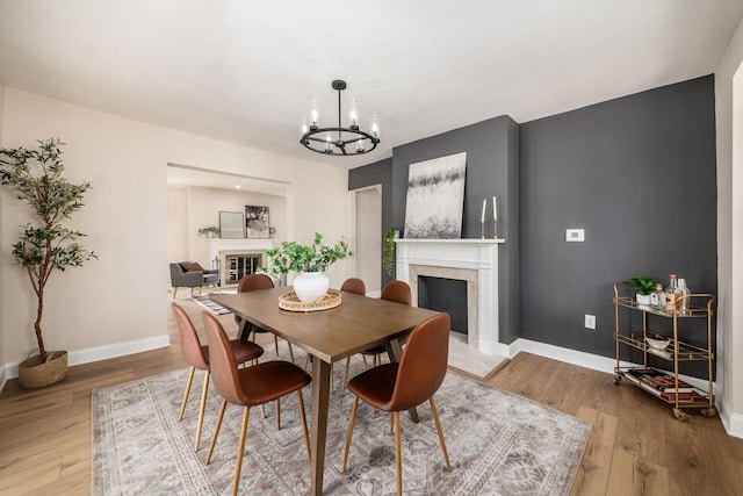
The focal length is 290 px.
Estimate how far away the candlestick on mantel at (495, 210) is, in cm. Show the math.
Edge pixels: (495, 195), (495, 221)
Physical span ≈ 26.6 cm
Span in pixels = 221 - 195 = 26 px
Depth = focal length × physical span / span in pixels = 290 × 26.6 / 26 = 296.7 cm
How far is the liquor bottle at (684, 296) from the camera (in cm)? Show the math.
Edge pixels: (681, 277), (686, 313)
Physical span ≈ 25.9 cm
Span in pixels = √((686 - 681)² + (313 - 277)²) = 36 px
Depth = focal length × physical span / span in pixels = 290 × 25.9 / 36 = 208.6 cm
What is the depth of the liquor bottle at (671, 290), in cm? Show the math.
Edge pixels: (672, 273), (672, 311)
Physical span ≈ 27.6 cm
Span in pixels = 311 - 273 = 38 px
Depth = focal length × physical span / span in pixels = 290 × 27.6 / 38 = 210.6 cm
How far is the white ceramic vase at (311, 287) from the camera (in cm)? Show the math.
Edge pixels: (293, 287), (329, 287)
Physical span ≈ 23.9 cm
Span in pixels = 329 - 293 = 36 px
Depth = focal length × physical span / span in pixels = 290 × 23.9 / 36 = 192.5 cm
